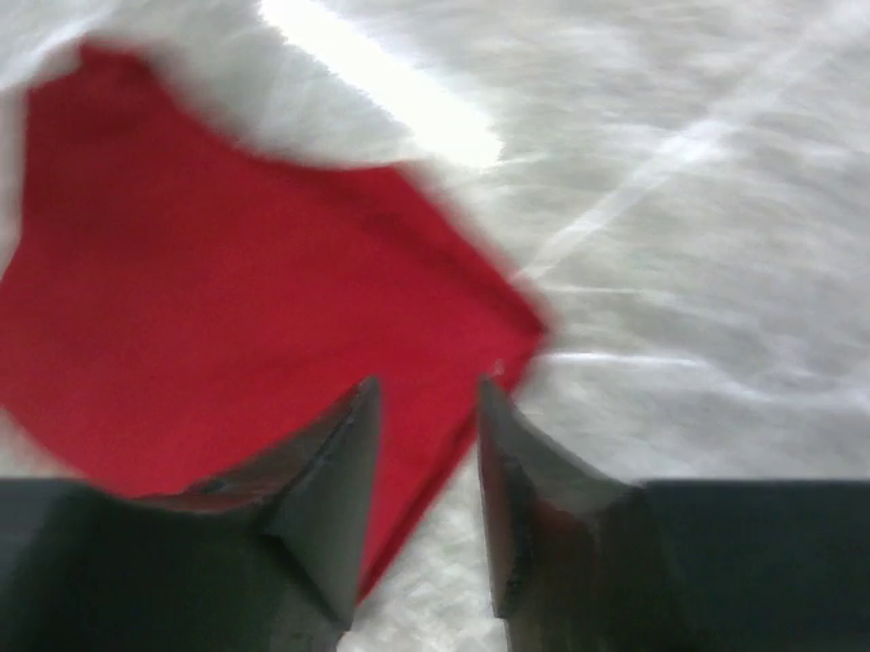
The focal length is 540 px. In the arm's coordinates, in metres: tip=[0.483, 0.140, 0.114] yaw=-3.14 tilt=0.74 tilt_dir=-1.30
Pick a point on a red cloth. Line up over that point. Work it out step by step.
Red cloth: at (200, 291)
Going straight down, the gripper lands at: (484, 330)
Gap right in the image ≈ -0.141 m
Gap up in the image ≈ 0.014 m
Image right, in the arm's axes = (cos(yaw), sin(yaw)) = (cos(-3.14), sin(-3.14)) = (-1.000, -0.002)
Image up, in the arm's axes = (-sin(yaw), cos(yaw)) = (0.002, -1.000)
Move = gap right · image right + gap up · image up = -0.141 · (-1.000, -0.002) + 0.014 · (0.002, -1.000) = (0.141, -0.014) m
Target = tip + move = (0.483, 0.140) + (0.141, -0.014) = (0.624, 0.126) m
Distance to move = √(0.141² + (-0.014)²) = 0.142 m
Already lined up (within 0.02 m)? 0.142 ≥ 0.02, so no
